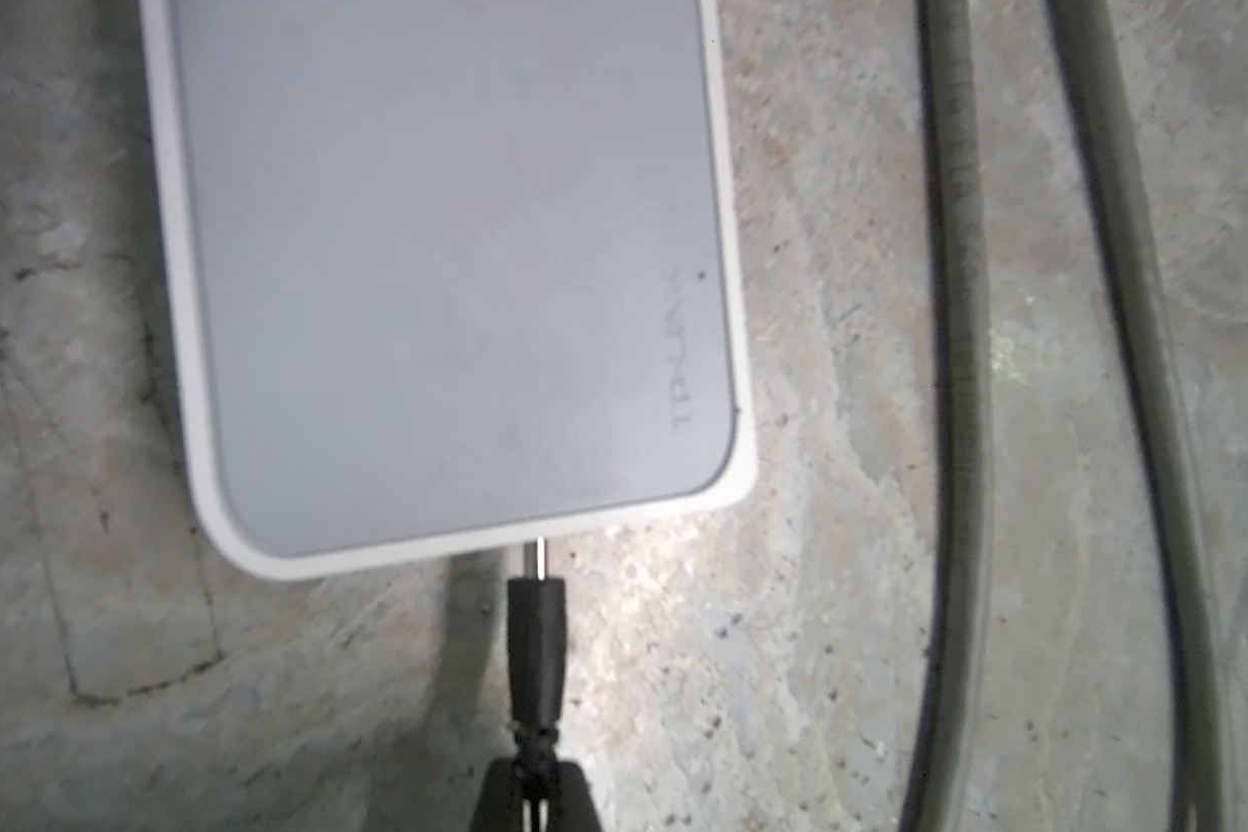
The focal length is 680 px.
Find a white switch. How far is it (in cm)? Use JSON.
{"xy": [441, 197], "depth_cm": 8.8}
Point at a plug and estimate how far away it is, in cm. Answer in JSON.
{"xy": [537, 648], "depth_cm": 9.1}
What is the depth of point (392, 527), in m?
0.083
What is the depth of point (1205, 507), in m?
0.144
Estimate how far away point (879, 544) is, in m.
0.122
